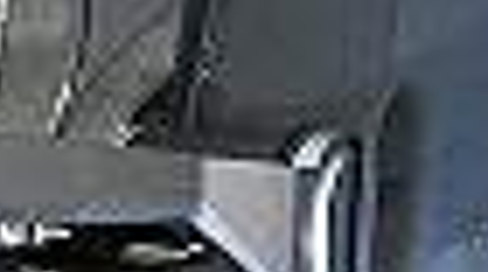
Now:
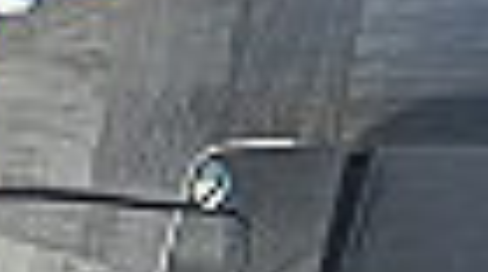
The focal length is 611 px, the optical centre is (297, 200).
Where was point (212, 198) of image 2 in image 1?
out of view
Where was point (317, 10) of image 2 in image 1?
out of view
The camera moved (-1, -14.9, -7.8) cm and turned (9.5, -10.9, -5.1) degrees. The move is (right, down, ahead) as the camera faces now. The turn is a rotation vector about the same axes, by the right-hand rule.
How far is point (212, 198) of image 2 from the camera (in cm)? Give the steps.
Same point in image 1: out of view, so can't triangulate
Depth ≈ 76.1 cm
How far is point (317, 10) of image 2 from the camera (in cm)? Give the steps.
Same point in image 1: out of view, so can't triangulate
Depth ≈ 108.5 cm
